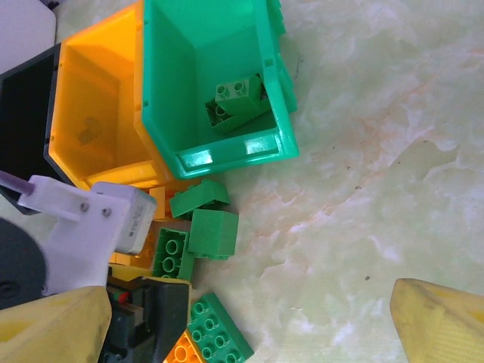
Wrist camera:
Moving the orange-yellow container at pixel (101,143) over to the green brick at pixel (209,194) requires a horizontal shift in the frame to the right.
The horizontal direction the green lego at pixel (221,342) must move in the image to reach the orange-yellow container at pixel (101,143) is left.
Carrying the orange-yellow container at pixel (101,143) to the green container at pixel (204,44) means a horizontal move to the right in the frame.
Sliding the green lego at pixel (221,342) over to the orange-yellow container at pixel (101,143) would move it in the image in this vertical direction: up.
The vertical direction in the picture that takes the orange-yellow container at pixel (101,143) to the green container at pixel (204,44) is up.
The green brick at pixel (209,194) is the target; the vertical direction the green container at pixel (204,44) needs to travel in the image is down.
